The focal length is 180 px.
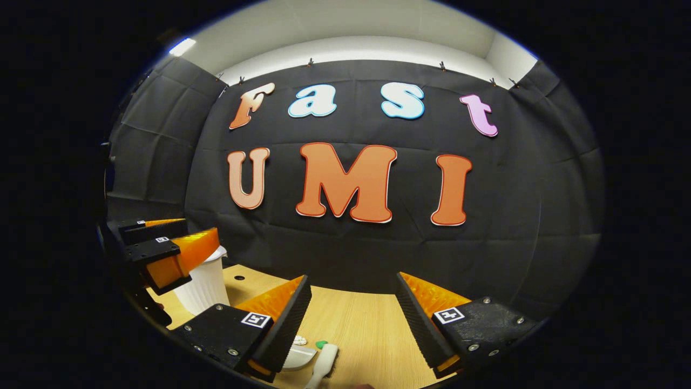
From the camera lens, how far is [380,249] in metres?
0.603

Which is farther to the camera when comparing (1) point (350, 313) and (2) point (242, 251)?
(2) point (242, 251)

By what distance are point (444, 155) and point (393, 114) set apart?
0.888ft

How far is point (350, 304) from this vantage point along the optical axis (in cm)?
53.7

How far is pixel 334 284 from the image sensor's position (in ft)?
2.095

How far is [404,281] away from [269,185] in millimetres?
696

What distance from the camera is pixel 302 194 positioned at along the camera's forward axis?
2.169ft

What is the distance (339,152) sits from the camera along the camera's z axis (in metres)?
0.632

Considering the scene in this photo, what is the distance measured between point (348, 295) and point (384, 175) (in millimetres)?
562

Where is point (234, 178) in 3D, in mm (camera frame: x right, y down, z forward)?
(-551, -115, 710)

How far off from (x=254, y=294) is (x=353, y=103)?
0.976 m

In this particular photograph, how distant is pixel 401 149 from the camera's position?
59.4cm

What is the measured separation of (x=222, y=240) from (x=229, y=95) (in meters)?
1.097

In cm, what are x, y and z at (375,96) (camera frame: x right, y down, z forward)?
(12.5, -50.4, 62.1)

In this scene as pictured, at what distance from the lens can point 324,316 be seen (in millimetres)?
445

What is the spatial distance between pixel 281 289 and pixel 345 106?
2.467 ft

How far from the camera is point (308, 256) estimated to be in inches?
25.86

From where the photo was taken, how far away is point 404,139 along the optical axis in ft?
1.947

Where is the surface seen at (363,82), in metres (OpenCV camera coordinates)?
(0.080, -0.619, 0.634)

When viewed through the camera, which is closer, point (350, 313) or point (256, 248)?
point (350, 313)
